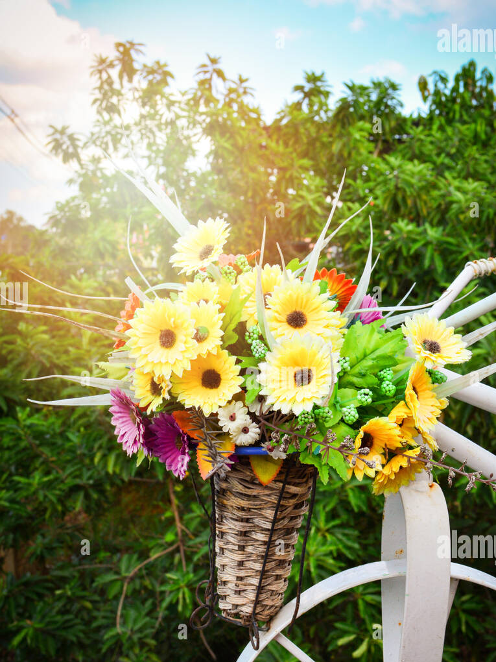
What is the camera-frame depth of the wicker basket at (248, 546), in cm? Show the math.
Edge pixels: (245, 459), (236, 619)
Actual size parallel to the image plane ≈ 24.7 cm
Size in the image = sqrt((245 - 236)^2 + (619 - 459)^2) = 160 px
Focal length ≈ 600 px
Distance = focal length * actual size / size in the image = 600 * 24.7 / 160 = 92.6 cm
